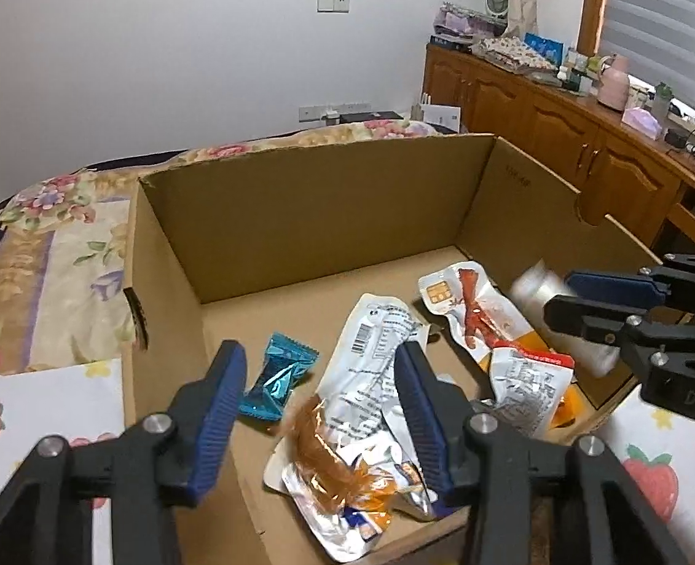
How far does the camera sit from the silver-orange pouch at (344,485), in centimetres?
roughly 19 centimeters

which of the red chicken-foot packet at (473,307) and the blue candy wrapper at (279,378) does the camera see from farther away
the red chicken-foot packet

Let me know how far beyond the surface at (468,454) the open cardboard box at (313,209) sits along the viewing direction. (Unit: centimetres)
roughly 21 centimeters

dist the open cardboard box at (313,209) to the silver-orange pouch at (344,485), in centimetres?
roughly 20 centimeters

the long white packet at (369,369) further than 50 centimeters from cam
no

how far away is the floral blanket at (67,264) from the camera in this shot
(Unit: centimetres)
roughly 65 centimeters

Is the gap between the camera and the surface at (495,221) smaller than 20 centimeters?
no

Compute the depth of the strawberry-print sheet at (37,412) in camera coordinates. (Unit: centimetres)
roughly 20 centimeters

